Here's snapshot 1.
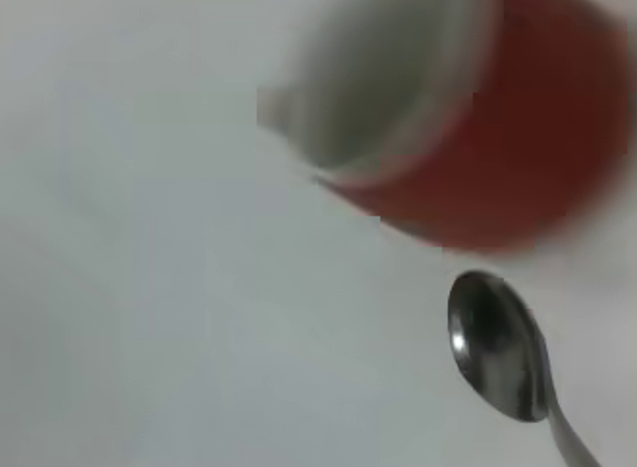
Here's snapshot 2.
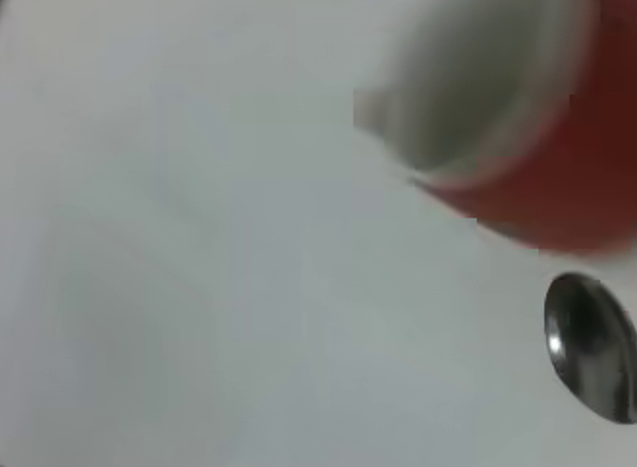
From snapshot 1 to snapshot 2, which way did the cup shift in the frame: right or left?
right
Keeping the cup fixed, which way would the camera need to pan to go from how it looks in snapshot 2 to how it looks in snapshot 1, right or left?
right
